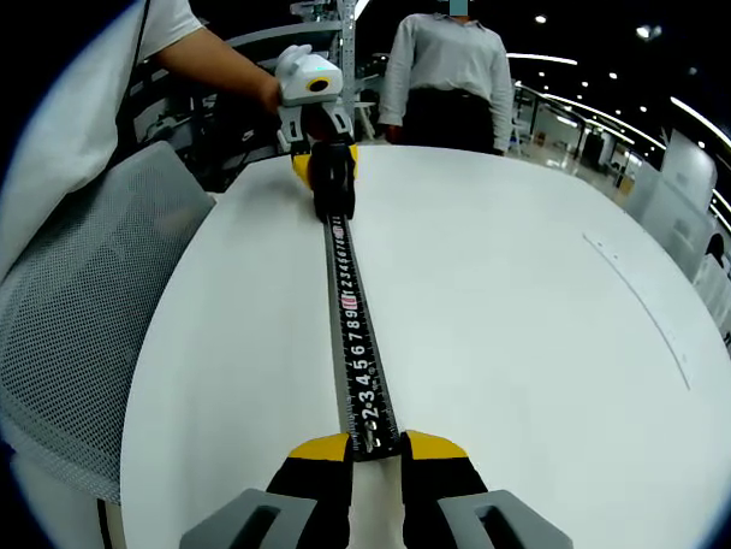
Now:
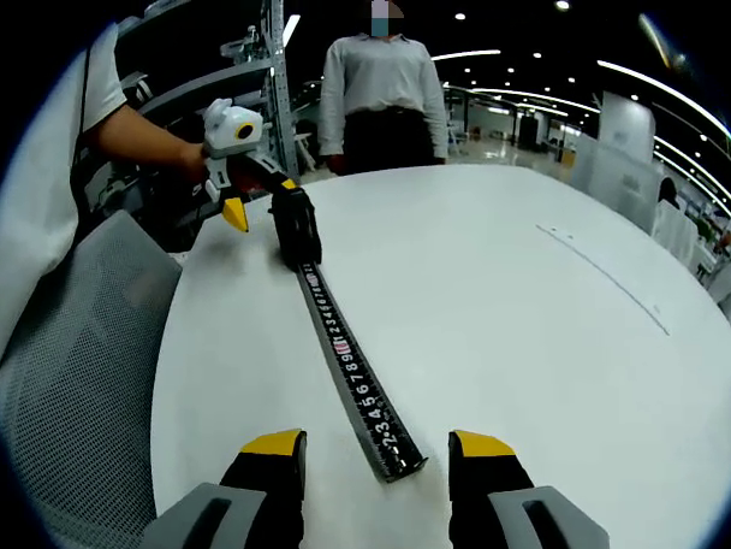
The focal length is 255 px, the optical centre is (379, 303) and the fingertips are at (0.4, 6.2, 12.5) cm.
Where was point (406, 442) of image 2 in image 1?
[387, 419]
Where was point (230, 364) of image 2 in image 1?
[233, 300]
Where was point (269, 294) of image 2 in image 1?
[293, 242]
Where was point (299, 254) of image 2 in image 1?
[330, 205]
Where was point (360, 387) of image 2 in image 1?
[355, 347]
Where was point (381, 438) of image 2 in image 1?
[362, 408]
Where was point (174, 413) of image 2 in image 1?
[167, 341]
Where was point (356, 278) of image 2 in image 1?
[384, 240]
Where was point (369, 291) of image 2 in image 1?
[394, 256]
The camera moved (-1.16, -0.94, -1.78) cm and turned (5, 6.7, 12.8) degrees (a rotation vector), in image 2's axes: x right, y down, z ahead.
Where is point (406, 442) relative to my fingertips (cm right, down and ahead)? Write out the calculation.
Match in image 1: (387, 419)
Lens distortion: significant, but it mostly cancels in the depth
Without the rotation = (387, 419) rotated by (-5, -6.7, -12.8) degrees = (386, 445)
Disparity in x = 386 - 406 = -20 px
Pixels from centre = 386 - 379 = 7 px
Depth = (focal length * move right - pixels from centre * move ahead) / disparity = (255 * (-1.16) - 7 * (-1.78)) / (-20) = (-295.8 - (-12.46)) / (-20) = -283.34 / (-20) = 14.2 cm
Right of the camera ~ 1.7 cm
Down from the camera ~ 8.7 cm
Offset = (right, down, depth) - fingertips = (1.7, 8.7, 14.2) - (0.4, 6.2, 12.5) = (1.3, 2.5, 1.7) cm
Is that point where the fingertips would close? no
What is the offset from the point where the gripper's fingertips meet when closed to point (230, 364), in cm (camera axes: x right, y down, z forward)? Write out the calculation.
Match in image 1: (233, 300)
Lens distortion: too large to triangulate
Depth by eye ~ 19.5 cm
Right of the camera ~ -13.3 cm
Down from the camera ~ 5.4 cm
Offset = (right, down, depth) - fingertips = (-13.3, 5.4, 19.5) - (0.4, 6.2, 12.5) = (-13.7, -0.8, 7.0) cm
Is that point where the fingertips would close? no
